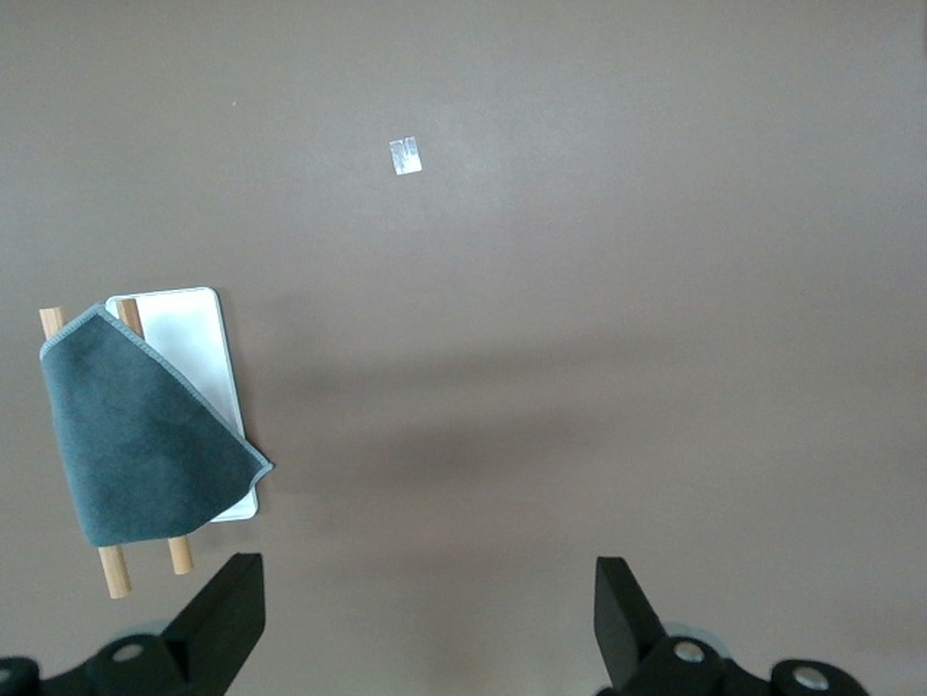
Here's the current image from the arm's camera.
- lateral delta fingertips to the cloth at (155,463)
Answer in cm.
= left 24.8
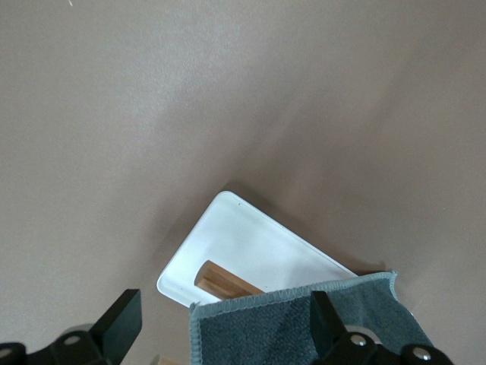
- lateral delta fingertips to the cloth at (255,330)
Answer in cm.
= right 1.5
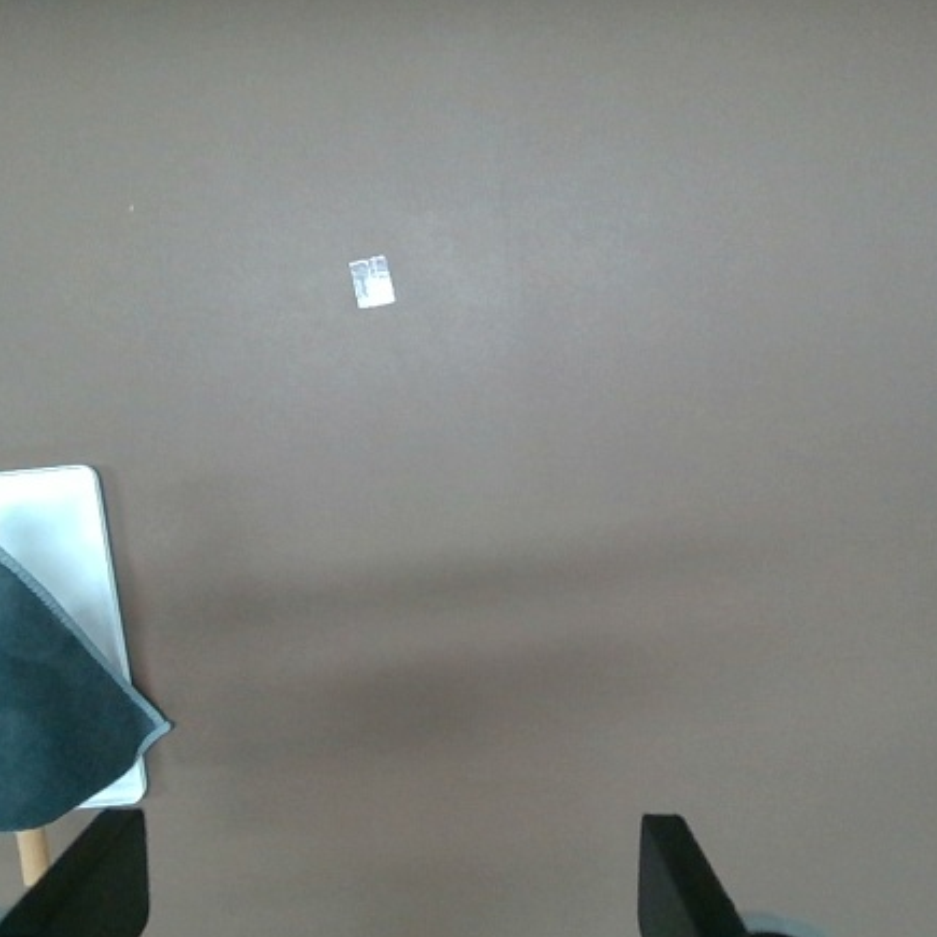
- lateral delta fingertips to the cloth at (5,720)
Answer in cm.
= left 24.2
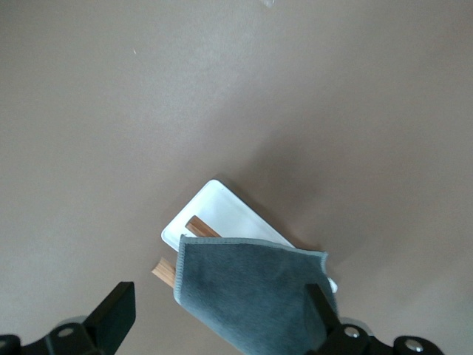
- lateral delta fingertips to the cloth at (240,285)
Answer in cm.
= right 1.2
